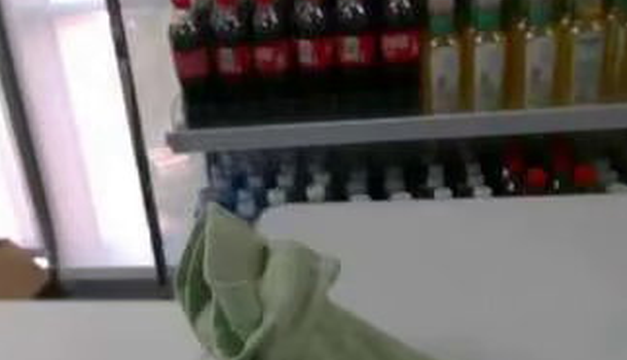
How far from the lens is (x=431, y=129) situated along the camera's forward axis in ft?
3.663

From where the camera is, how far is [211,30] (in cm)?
112.1

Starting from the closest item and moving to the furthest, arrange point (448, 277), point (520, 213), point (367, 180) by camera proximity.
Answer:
point (448, 277), point (520, 213), point (367, 180)

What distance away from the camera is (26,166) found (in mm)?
1879

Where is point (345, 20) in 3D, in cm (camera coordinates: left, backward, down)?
(-4.8, -109.9, -25.9)

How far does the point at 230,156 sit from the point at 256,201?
214 millimetres

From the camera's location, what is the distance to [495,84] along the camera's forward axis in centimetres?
111.0

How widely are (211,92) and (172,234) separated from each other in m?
0.737

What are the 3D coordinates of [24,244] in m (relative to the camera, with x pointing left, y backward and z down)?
(0.955, -2.013, 0.208)

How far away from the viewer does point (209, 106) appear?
3.851 feet

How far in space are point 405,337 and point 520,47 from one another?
0.790m

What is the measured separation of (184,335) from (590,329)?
0.867ft

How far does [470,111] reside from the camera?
1.122 meters

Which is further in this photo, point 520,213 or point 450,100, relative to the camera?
point 450,100

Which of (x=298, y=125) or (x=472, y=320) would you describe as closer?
(x=472, y=320)

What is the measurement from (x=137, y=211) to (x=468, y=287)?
63.27 inches

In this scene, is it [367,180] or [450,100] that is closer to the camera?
[450,100]

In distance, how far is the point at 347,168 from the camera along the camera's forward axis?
135.6 cm

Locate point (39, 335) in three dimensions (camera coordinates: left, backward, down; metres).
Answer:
(0.201, -0.443, 0.114)

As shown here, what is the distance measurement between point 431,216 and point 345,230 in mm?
78

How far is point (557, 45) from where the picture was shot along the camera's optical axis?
1.098 m

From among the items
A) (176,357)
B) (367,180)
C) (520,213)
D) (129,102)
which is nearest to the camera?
(176,357)

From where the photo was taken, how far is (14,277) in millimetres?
1839
